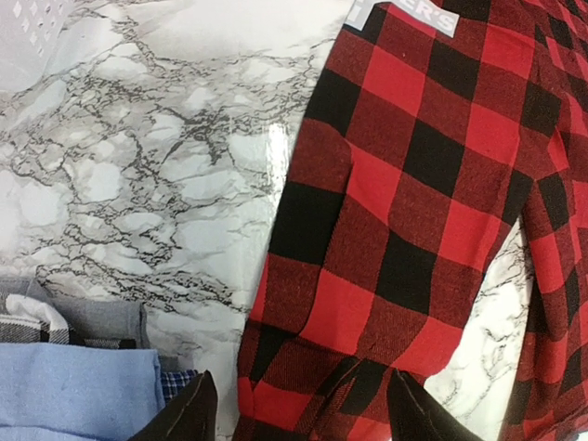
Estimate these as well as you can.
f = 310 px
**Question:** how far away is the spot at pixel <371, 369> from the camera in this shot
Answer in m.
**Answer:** 0.157

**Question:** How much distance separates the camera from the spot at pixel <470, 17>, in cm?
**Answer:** 17.8

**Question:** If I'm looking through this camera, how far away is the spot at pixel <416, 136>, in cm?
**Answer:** 17.3

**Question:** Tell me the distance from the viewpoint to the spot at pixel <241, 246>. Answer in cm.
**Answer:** 15.5

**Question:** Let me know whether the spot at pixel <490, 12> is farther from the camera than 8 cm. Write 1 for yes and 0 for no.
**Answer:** 1

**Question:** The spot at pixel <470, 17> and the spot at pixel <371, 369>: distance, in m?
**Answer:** 0.256

